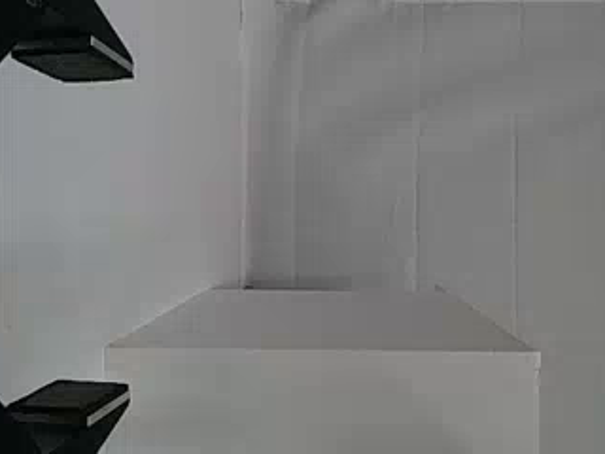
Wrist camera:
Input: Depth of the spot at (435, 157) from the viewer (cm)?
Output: 94.0 cm
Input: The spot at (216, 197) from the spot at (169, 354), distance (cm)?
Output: 40.9 cm
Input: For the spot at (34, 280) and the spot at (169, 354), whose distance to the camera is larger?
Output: the spot at (169, 354)
